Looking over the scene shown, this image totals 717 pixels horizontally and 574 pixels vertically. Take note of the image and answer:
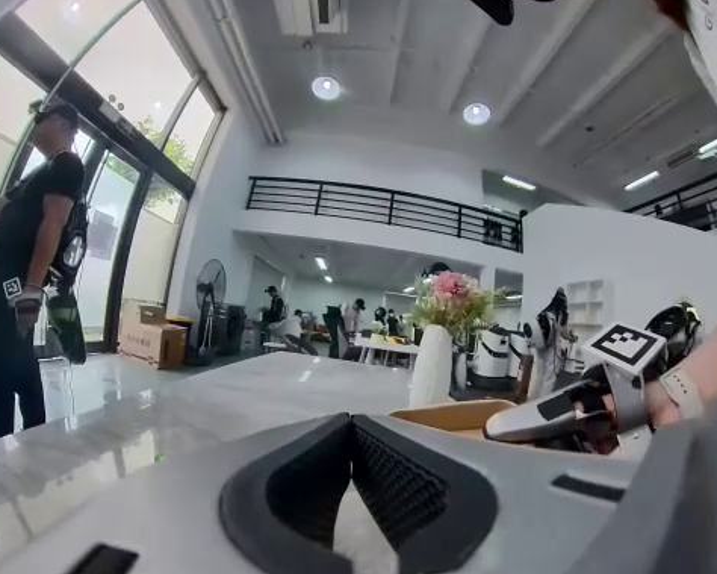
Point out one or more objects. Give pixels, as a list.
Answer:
- container (456,417)

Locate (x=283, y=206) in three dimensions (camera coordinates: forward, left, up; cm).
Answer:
(431.7, 147.3, 161.8)

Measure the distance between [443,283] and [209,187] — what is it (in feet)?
13.156

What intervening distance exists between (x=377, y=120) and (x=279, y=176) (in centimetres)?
251.0

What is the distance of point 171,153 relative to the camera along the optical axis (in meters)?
2.447

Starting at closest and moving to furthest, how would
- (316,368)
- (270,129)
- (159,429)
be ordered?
(159,429) → (316,368) → (270,129)

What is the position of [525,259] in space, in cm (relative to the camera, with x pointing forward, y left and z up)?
(411.4, -339.2, 59.4)

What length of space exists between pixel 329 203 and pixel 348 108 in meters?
2.473

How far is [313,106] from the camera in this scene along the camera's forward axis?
448.2 centimetres

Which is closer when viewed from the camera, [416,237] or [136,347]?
[136,347]

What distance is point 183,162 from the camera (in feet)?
9.037

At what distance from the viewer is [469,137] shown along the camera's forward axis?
182.18 inches

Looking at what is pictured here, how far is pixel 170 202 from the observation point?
103.55 inches

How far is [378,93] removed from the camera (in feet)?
13.752

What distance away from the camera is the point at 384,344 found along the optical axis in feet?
5.621

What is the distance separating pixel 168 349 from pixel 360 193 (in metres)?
4.101

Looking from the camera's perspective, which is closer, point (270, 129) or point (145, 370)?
point (145, 370)

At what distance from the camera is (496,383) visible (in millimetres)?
3247
